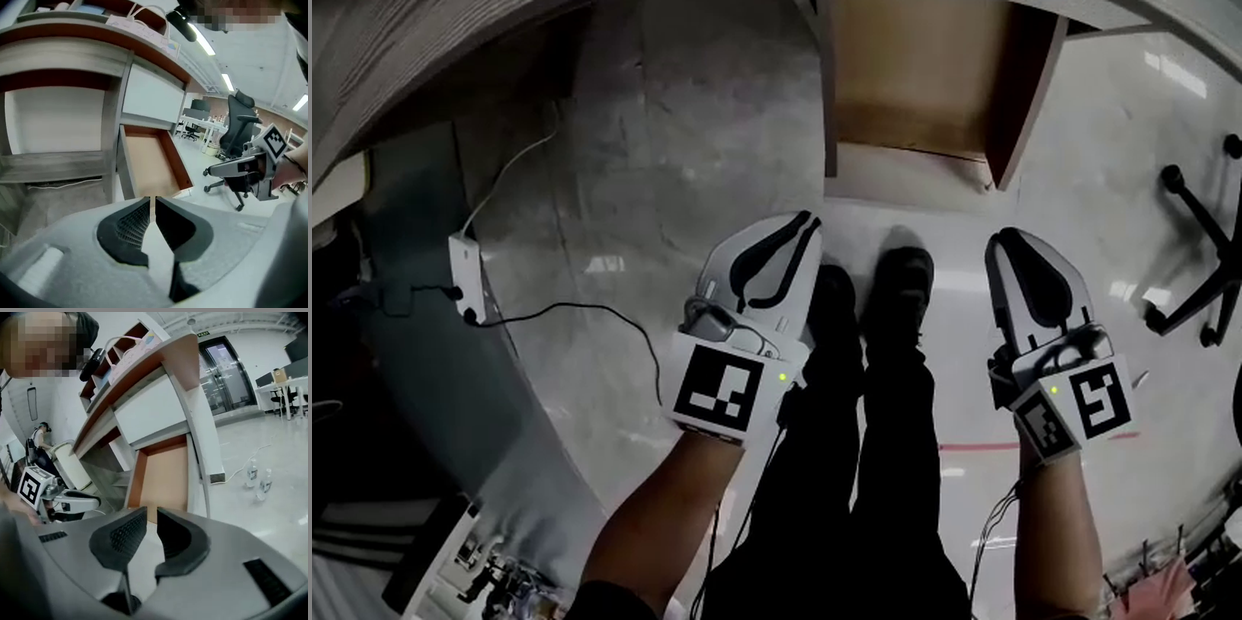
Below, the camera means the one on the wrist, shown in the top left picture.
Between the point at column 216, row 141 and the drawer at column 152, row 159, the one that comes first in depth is the drawer at column 152, row 159.
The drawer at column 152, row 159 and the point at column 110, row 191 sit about 8.8 inches from each other.
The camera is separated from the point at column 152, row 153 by 12.3 inches.
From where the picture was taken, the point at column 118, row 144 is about 9.2 inches away.
